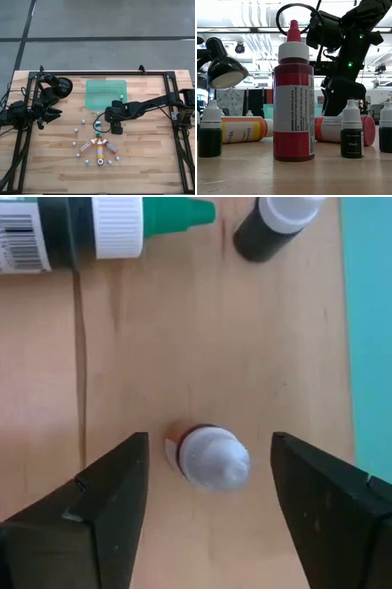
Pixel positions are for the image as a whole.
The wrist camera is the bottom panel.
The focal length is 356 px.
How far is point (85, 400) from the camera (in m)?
0.124
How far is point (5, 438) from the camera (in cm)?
11.8
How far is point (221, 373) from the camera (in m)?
0.135
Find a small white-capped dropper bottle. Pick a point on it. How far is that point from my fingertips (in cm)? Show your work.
Where the fingertips would meet: at (220, 453), depth ≈ 10.9 cm
Small white-capped dropper bottle: at (206, 456), depth ≈ 10.3 cm
Ahead = object depth - fingertip depth = 10.3 - 10.9 = -0.6 cm
Right of the fingertips ≈ -0.5 cm
Down from the fingertips ≈ 0.0 cm
Distance = sqrt(ahead^2 + right^2 + down^2) = sqrt((-0.6)^2 + (-0.5)^2 + 0.0^2) = 0.8 cm
